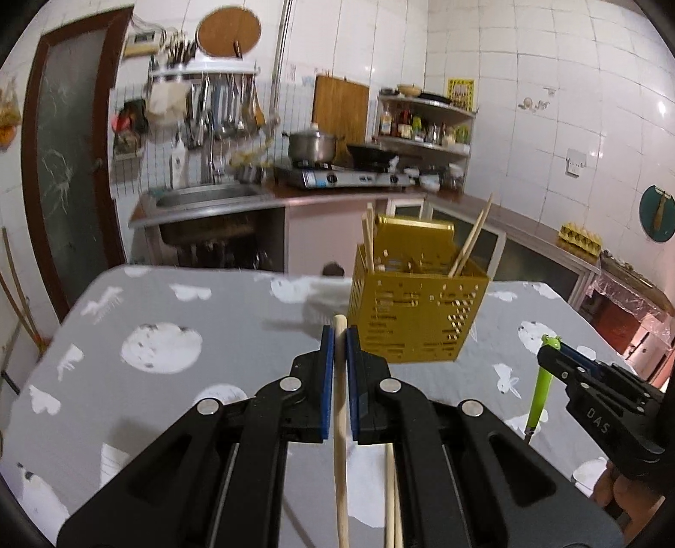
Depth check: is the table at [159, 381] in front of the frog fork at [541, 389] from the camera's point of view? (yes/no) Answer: no
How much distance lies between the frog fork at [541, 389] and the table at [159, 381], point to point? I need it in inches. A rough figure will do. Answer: 15 inches
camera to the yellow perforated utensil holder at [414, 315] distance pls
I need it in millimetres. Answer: 287 millimetres
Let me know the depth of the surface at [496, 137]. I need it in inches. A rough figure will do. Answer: 58 inches
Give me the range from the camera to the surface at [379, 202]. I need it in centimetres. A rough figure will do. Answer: 137 centimetres
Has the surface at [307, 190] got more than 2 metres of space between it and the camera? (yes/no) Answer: no
